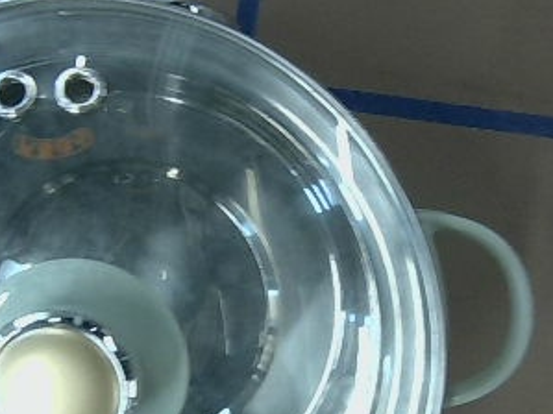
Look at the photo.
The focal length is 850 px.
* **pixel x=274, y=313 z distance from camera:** 0.33 metres
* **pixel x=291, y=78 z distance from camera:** 0.29 metres
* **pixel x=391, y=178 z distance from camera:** 0.29 metres
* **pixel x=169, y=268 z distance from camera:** 0.34 metres
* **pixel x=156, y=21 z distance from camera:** 0.29 metres
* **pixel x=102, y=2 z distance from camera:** 0.29 metres
